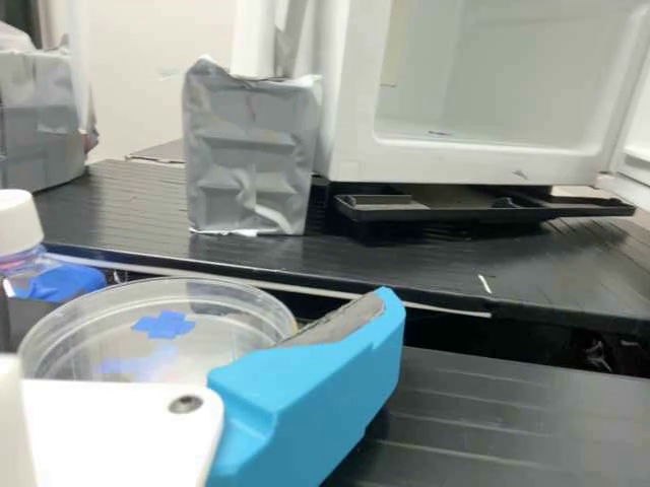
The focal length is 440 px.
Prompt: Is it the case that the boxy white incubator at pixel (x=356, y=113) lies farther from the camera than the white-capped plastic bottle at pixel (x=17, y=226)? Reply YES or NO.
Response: YES

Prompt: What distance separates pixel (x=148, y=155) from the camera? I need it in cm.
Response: Around 58.7 cm.

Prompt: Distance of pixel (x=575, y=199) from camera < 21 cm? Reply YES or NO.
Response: NO

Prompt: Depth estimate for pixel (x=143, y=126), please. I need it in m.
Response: Maybe 1.115 m.

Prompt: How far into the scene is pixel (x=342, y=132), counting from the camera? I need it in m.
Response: The camera is 0.338 m from pixel (x=342, y=132).

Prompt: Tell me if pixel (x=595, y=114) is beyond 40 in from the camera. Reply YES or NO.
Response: NO

